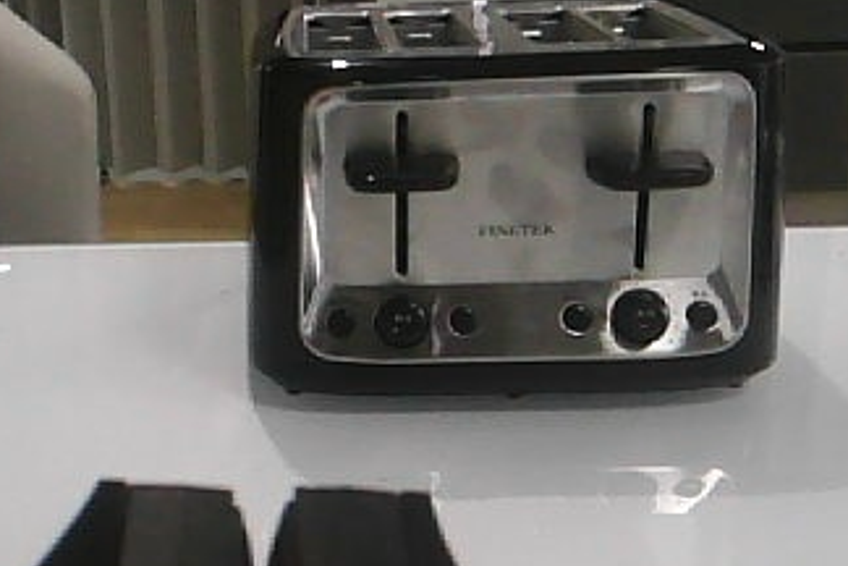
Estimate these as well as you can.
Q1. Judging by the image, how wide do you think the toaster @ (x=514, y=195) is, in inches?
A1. My estimate is 9.8 in.

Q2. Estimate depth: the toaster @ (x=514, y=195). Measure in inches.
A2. Its depth is about 24.1 in.

